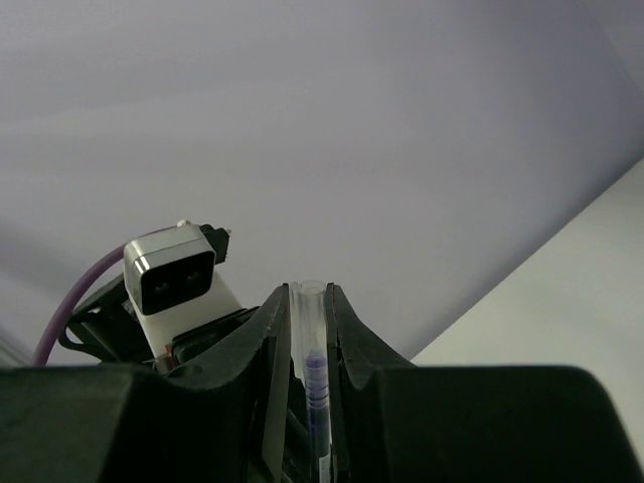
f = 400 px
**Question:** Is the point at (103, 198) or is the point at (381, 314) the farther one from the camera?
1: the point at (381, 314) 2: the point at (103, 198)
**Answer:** 1

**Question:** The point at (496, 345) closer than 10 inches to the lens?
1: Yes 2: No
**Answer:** 2

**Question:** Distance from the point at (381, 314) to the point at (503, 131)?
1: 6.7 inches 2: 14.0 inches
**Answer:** 2

